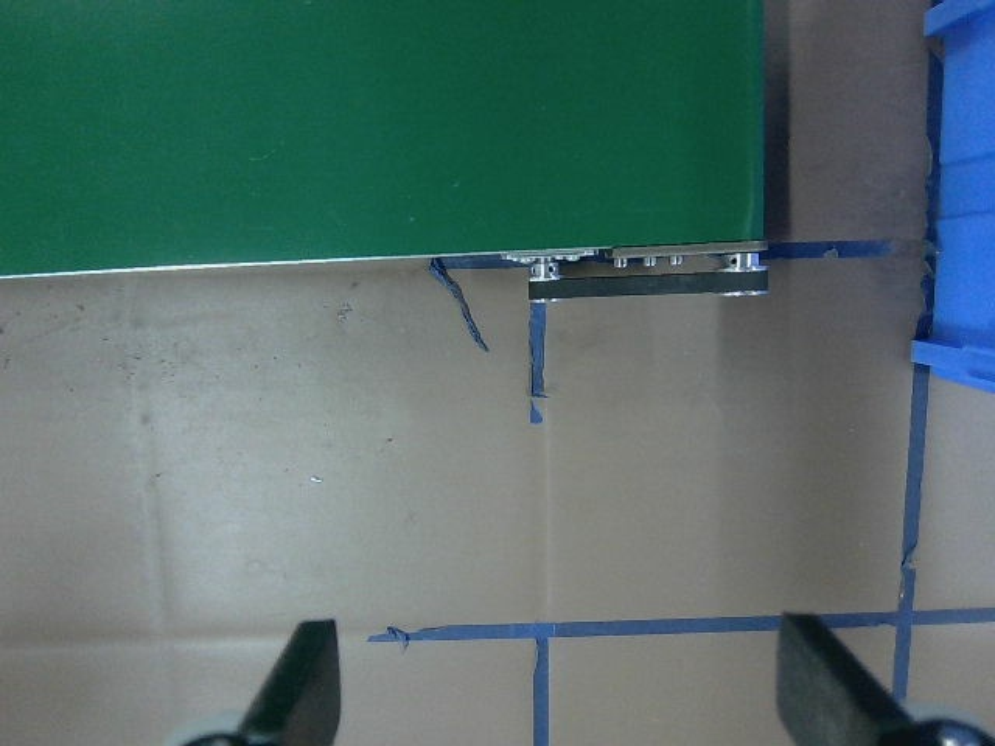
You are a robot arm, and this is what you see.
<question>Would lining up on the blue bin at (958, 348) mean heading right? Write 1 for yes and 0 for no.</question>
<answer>1</answer>
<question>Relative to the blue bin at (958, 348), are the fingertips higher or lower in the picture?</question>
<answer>Lower.</answer>
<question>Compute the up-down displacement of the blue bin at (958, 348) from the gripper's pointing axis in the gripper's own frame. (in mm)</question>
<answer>50 millimetres up.</answer>
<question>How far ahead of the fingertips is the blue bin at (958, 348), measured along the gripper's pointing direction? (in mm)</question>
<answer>235 millimetres.</answer>
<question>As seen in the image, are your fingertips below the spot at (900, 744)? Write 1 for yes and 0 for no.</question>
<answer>0.</answer>
